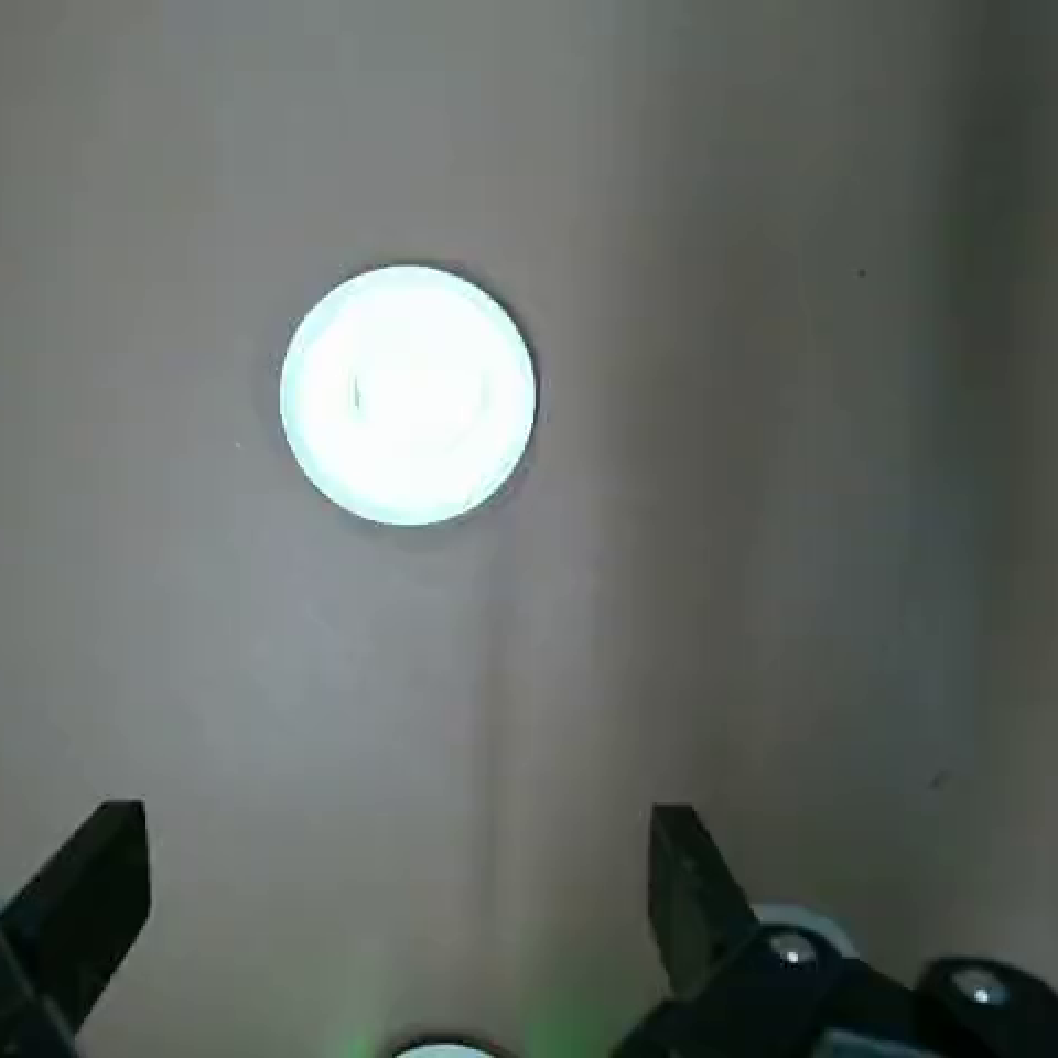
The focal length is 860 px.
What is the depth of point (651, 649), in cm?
66.0
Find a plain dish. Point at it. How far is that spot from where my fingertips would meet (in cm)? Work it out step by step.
Where the fingertips would meet: pixel (403, 818), depth ~ 15.6 cm
Plain dish: pixel (408, 397), depth ~ 63.4 cm
Ahead = object depth - fingertip depth = 63.4 - 15.6 = 47.8 cm
Right of the fingertips ~ -2.1 cm
Down from the fingertips ~ -15.7 cm
Total distance = sqrt(ahead**2 + right**2 + down**2) = sqrt(47.8**2 + (-2.1)**2 + (-15.7)**2) = 50.4 cm
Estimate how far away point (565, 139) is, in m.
0.61
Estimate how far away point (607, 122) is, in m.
0.60
